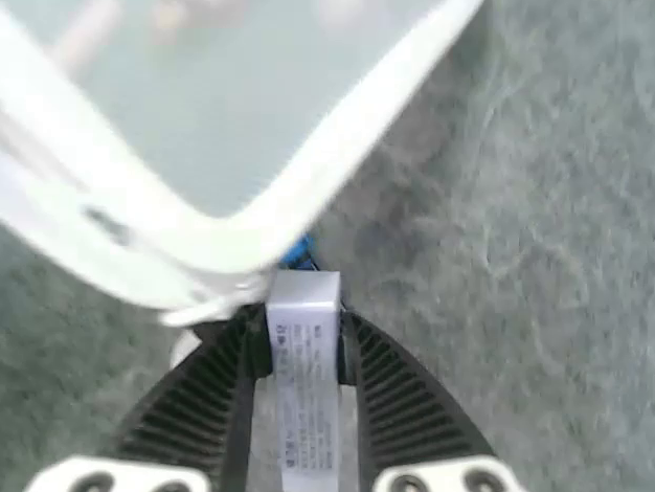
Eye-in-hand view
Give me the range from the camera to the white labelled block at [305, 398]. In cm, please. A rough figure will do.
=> 13 centimeters.
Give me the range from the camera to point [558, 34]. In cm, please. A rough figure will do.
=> 23 centimeters.
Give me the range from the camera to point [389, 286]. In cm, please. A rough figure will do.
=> 22 centimeters.
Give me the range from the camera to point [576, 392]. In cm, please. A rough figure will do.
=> 23 centimeters.
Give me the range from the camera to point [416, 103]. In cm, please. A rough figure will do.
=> 22 centimeters.
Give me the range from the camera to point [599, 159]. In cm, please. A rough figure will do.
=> 23 centimeters.
